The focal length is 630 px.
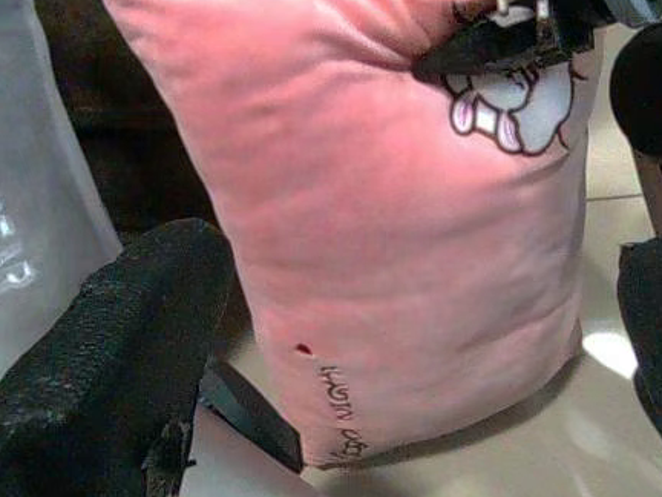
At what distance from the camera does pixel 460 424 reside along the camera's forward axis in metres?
0.476

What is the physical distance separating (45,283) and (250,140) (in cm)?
15.7

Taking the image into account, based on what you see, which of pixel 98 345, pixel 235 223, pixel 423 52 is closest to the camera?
pixel 98 345

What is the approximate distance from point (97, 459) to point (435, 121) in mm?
285

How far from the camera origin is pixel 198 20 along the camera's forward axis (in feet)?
0.969

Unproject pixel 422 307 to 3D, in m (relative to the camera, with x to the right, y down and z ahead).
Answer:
(0.057, 0.036, 0.387)

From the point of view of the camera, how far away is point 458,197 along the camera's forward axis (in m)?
0.346

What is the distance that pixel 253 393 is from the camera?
254mm

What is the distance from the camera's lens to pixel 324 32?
29.7cm

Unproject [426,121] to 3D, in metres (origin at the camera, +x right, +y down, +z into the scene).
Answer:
(0.050, -0.066, 0.322)

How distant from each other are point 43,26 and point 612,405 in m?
0.512

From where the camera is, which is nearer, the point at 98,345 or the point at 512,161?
the point at 98,345

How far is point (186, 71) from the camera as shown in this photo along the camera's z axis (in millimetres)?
307

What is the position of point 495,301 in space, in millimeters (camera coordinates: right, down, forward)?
(106, 34, 400)

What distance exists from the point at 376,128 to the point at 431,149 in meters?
0.033

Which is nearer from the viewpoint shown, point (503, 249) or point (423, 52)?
point (423, 52)

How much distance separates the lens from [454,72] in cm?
31.3

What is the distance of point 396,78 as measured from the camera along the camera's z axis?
31.2 centimetres

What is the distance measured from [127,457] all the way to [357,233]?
286 mm

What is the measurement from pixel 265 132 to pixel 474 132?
0.364ft

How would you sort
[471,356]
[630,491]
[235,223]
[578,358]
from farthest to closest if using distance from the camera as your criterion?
[578,358] > [630,491] > [471,356] > [235,223]

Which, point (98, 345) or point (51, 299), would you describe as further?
point (51, 299)

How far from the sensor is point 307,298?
385 millimetres
